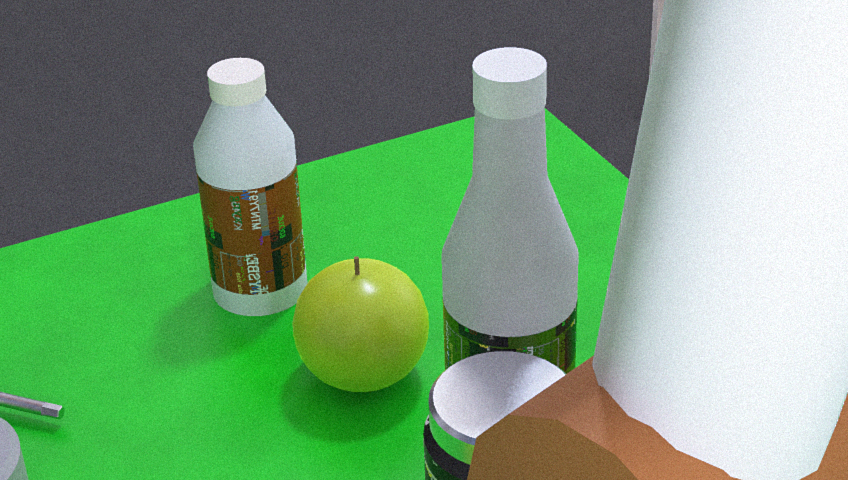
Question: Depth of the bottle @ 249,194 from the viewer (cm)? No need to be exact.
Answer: About 83 centimetres

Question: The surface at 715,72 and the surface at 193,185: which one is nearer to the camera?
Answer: The surface at 715,72

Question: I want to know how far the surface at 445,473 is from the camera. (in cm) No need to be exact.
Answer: About 63 centimetres

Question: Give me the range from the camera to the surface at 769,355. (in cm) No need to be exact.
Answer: About 44 centimetres

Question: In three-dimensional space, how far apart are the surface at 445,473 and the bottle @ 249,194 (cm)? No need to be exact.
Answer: About 25 centimetres

